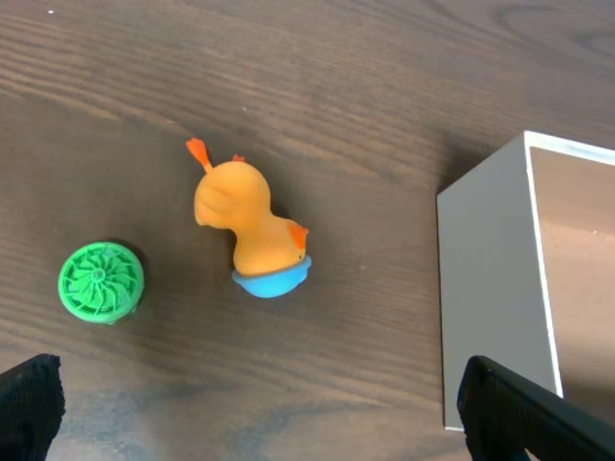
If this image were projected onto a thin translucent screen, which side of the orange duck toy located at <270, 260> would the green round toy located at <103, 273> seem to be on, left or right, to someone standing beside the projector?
left
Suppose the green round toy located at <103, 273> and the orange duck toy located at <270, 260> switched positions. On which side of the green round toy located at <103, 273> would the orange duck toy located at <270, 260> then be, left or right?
left
